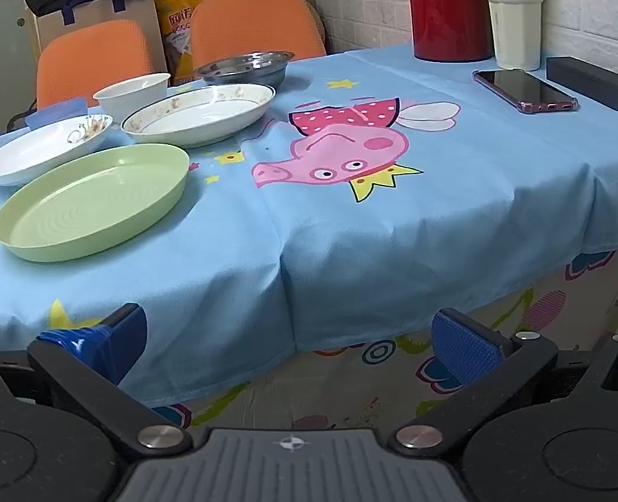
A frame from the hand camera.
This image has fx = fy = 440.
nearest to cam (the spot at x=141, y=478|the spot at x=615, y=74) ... The spot at x=141, y=478
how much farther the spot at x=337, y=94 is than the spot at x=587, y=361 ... 46 cm
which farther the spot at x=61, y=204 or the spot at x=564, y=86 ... The spot at x=564, y=86
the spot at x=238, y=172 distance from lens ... 37 cm
